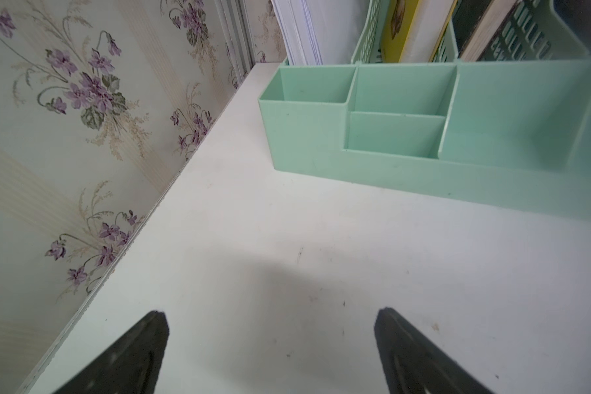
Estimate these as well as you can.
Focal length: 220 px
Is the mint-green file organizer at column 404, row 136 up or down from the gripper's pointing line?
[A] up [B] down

A

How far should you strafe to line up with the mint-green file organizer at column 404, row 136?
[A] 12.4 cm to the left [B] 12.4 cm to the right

B

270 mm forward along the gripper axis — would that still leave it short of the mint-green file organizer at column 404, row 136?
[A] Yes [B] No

B

